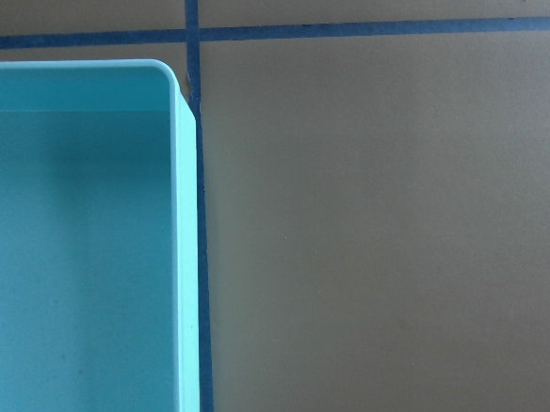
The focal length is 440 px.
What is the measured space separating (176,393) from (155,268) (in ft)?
0.39

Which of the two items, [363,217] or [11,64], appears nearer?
[11,64]

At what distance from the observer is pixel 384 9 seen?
13.42 inches

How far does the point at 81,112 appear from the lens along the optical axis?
345 millimetres

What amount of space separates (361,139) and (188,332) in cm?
19.5

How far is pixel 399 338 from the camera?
353mm

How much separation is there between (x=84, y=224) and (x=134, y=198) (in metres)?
0.04

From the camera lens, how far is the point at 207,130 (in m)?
0.35

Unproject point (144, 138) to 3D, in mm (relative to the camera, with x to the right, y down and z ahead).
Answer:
(-103, -53, 345)

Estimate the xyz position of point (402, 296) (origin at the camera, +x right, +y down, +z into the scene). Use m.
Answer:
(0.104, 0.074, 0.352)

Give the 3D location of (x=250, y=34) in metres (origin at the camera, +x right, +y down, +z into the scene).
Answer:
(-0.020, -0.135, 0.343)

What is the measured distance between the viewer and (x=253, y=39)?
0.34 metres

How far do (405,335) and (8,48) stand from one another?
0.39 meters

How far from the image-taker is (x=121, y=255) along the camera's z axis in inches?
13.76

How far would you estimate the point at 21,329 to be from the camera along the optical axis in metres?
0.35

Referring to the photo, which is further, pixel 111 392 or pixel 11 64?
pixel 111 392

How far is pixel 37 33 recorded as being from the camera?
34.4 cm

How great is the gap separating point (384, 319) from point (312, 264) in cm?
7.4

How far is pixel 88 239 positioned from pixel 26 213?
0.176 feet

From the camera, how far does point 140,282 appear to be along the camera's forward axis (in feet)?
1.15

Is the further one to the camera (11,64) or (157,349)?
(157,349)
